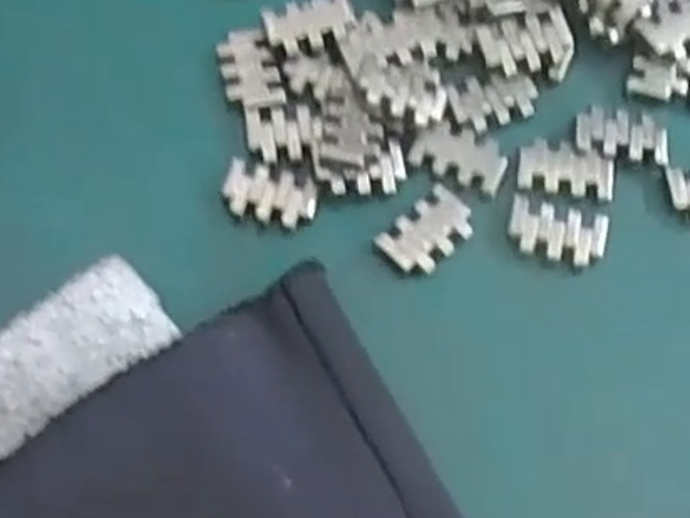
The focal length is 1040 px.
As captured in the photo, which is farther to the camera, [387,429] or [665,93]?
[665,93]

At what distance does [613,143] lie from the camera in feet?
0.747

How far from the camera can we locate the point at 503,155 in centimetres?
22.7

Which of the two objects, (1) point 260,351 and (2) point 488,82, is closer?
(1) point 260,351

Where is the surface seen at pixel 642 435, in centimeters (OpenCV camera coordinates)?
(5.7, 3.4, 20.7)

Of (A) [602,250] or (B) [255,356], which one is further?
(A) [602,250]

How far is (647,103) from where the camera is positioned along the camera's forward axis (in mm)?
235

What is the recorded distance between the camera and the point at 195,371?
7.72 inches

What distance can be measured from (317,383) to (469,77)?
79mm

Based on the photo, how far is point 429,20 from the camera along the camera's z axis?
0.775ft

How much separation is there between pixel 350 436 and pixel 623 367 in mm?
58

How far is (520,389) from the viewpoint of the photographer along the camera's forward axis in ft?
0.686

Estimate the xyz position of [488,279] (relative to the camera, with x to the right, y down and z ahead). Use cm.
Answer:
(2.9, 0.4, 21.8)

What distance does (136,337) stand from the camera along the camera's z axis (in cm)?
19.7

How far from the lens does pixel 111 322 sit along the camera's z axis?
19.7 cm

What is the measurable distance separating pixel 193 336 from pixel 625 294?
8.9 cm

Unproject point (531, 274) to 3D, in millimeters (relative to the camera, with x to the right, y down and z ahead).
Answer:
(39, 3, 219)

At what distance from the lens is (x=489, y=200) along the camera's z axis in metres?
0.223

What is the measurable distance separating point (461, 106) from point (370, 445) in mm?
79

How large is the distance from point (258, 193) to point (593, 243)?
0.232 ft
